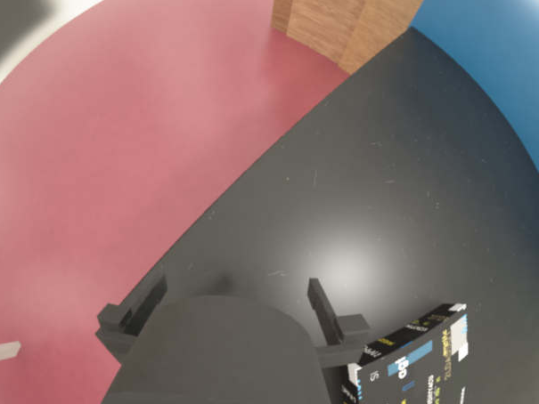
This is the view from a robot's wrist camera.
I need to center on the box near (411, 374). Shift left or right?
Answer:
right
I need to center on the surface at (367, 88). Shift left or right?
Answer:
right
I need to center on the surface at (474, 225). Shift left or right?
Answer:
right
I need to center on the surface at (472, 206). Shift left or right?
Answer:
right
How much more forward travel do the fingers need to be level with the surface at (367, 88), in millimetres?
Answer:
235 millimetres
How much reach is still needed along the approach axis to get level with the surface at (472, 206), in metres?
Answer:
0.143 metres
